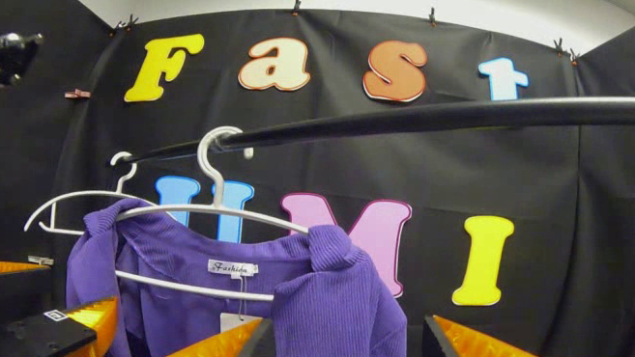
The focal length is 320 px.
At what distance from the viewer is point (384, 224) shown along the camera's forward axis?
0.791 metres

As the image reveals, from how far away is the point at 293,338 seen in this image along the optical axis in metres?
0.265

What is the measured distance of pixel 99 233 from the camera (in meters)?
0.255

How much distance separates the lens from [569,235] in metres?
0.735

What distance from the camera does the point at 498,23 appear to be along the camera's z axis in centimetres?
99.0

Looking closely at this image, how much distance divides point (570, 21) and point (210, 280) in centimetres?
209.4

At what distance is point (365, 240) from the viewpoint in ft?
2.575

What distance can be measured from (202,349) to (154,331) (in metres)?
0.255

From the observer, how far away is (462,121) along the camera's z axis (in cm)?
17.0

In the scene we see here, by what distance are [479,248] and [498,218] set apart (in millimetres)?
114

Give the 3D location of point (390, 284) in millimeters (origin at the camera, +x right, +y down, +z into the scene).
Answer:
(189, 317, 755)

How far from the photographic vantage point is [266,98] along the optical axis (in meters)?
0.906

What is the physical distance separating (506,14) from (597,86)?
632 mm

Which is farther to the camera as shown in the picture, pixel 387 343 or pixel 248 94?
pixel 248 94

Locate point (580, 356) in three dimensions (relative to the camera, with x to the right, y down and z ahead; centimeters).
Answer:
(77.4, 61.6, 51.5)

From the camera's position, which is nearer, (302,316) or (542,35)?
(302,316)

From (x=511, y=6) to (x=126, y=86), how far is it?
1.822 m

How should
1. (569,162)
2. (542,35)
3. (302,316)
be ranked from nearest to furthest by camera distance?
(302,316), (569,162), (542,35)

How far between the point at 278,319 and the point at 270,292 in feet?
0.156

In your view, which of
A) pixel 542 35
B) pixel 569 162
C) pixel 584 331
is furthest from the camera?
pixel 542 35

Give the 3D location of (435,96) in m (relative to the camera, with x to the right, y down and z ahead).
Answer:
(0.352, -0.288, 0.862)

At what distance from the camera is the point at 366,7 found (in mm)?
1053

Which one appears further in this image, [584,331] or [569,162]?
[569,162]
